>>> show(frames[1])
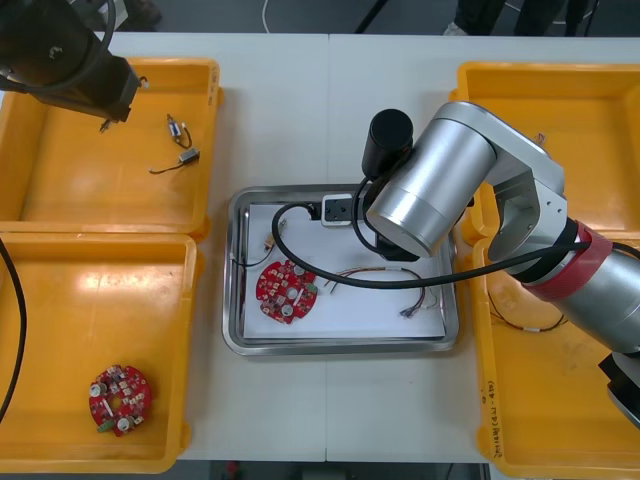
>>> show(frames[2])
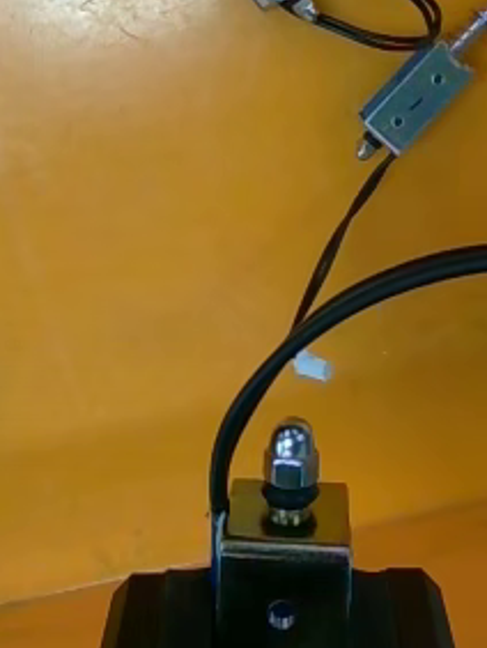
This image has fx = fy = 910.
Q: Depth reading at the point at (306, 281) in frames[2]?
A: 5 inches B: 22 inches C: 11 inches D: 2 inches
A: C: 11 inches
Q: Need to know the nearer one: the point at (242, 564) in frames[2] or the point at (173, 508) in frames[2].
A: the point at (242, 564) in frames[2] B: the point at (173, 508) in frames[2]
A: A: the point at (242, 564) in frames[2]
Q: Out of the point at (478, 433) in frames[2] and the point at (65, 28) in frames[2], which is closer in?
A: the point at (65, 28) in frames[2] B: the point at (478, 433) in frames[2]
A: A: the point at (65, 28) in frames[2]
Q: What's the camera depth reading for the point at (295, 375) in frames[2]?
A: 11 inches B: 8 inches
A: A: 11 inches
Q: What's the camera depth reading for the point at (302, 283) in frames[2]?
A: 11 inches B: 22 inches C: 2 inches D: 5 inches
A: A: 11 inches
